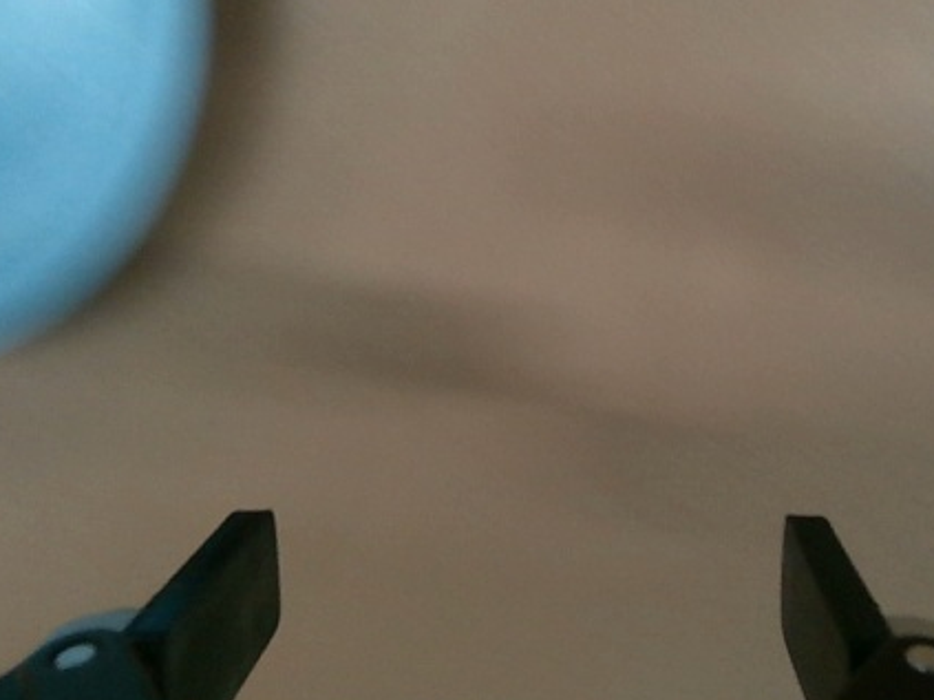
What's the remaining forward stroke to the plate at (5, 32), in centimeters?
Approximately 5.7 centimeters.

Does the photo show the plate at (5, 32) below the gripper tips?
No.

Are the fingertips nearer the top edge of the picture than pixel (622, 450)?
No.

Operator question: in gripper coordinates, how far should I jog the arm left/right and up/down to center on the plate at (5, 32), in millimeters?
Left by 134 millimeters, up by 109 millimeters.

